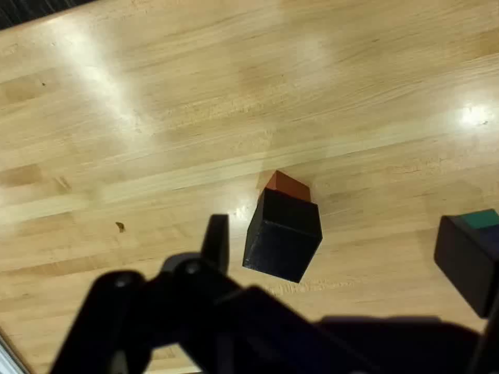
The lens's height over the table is 44.1 centimeters.
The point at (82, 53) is 0.0 centimeters above the table.
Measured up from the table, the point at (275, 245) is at 11.8 centimeters.
